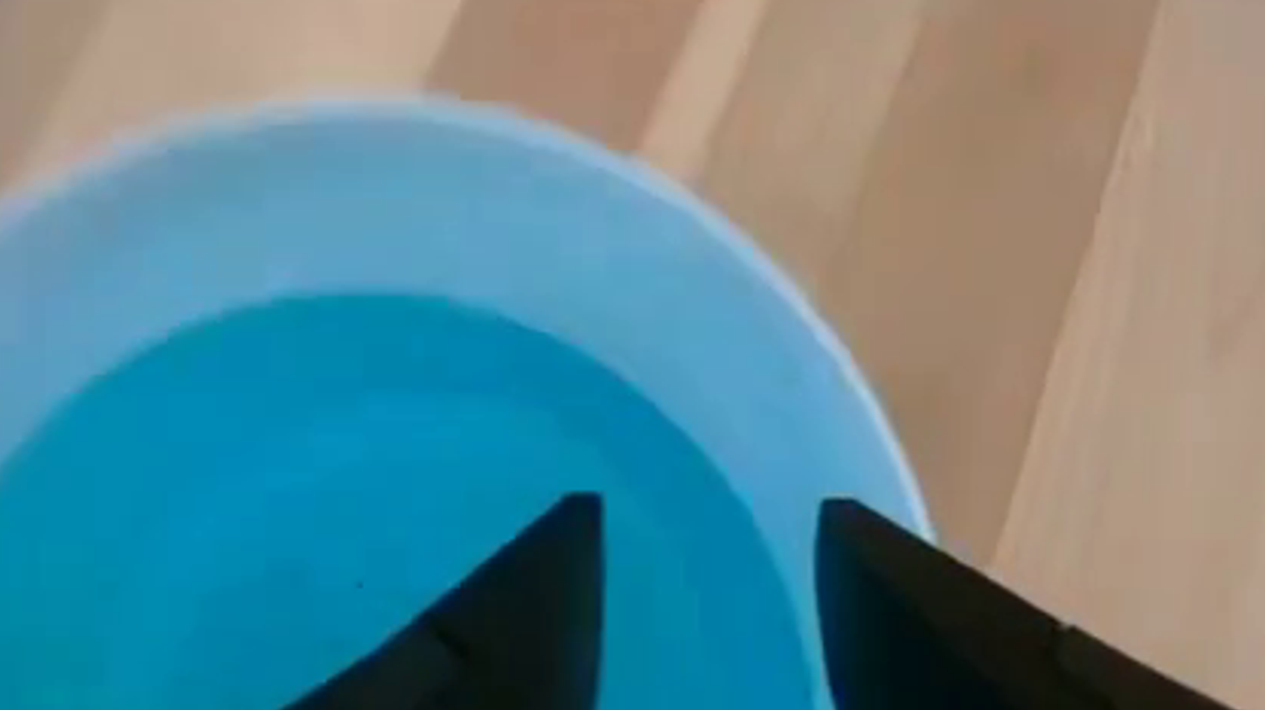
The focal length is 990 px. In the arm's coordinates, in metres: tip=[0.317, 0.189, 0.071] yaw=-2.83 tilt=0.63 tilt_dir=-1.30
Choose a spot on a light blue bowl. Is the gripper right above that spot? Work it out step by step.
Light blue bowl: pixel (367, 321)
Spot straight below the gripper: (662, 580)
Gap right in the picture ≈ -0.051 m
Gap up in the picture ≈ 0.042 m
Picture right, in the arm's axes = (cos(yaw), sin(yaw)) = (cos(-2.83), sin(-2.83)) = (-0.952, -0.307)
Picture up, in the arm's axes = (-sin(yaw), cos(yaw)) = (0.307, -0.952)
Move = gap right · picture right + gap up · picture up = -0.051 · (-0.952, -0.307) + 0.042 · (0.307, -0.952) = (0.061, -0.024) m
Goal = tip + move = (0.317, 0.189) + (0.061, -0.024) = (0.378, 0.165) m
Length of the move = √(0.061² + (-0.024)²) = 0.066 m
Lined up (within 0.02 m)? 0.066 ≥ 0.02, so no
